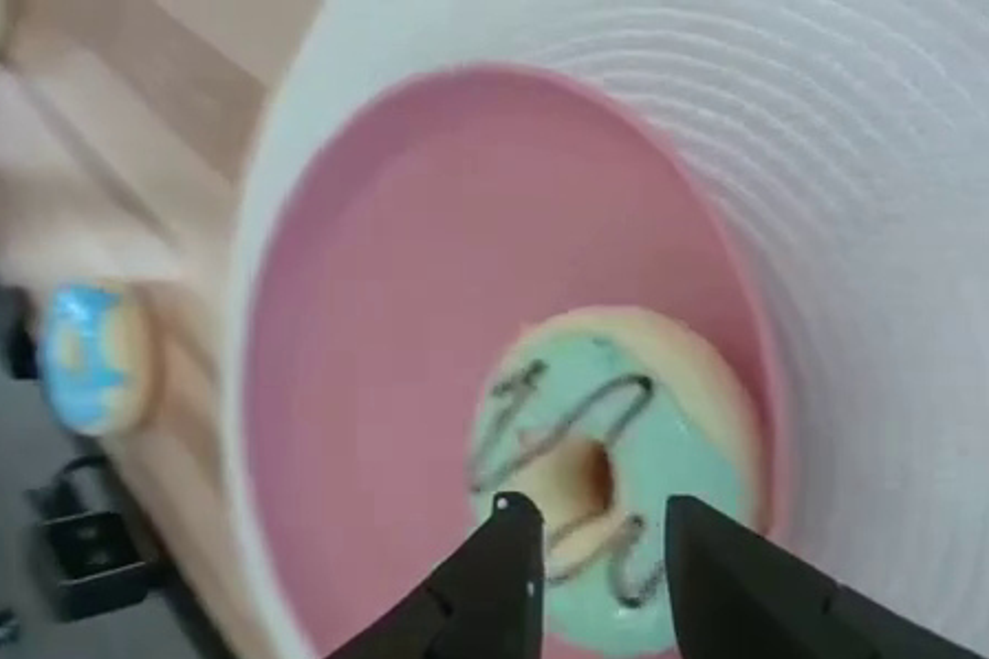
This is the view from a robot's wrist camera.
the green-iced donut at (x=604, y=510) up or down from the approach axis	Down.
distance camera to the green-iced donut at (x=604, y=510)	16.6 centimetres.
